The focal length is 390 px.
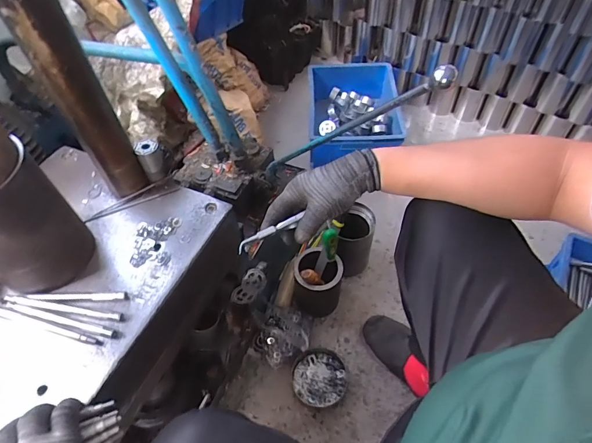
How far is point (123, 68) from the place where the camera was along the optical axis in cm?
82.8

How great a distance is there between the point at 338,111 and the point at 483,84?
49.1cm

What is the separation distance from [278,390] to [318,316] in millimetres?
208

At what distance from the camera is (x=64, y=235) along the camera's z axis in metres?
0.541

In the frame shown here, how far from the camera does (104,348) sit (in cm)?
49.3

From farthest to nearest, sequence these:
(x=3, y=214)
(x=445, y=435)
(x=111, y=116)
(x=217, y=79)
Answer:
(x=217, y=79) → (x=111, y=116) → (x=3, y=214) → (x=445, y=435)

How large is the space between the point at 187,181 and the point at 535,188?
608mm

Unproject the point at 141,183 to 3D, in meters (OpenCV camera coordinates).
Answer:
(-0.258, -0.064, 0.651)

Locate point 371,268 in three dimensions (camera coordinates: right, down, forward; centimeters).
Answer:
(20.2, 12.5, 104.2)

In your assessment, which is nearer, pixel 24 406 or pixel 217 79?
pixel 24 406

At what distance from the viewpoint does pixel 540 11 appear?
103.8 cm

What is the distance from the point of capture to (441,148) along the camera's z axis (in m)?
0.489

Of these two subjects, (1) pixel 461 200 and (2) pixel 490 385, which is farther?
(1) pixel 461 200

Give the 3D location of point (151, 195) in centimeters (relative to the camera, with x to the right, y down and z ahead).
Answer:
(-24.4, -4.4, 65.5)

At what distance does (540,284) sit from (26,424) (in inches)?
23.59

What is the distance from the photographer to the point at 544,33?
1062mm

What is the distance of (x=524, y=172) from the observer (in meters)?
0.444

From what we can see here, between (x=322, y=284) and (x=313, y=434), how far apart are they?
310 millimetres

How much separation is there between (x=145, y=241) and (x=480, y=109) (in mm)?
1210

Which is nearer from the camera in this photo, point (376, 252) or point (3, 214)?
point (3, 214)

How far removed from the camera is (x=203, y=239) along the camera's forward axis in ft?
1.963

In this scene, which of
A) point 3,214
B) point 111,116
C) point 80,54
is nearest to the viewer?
point 3,214

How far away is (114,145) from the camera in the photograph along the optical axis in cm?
58.6
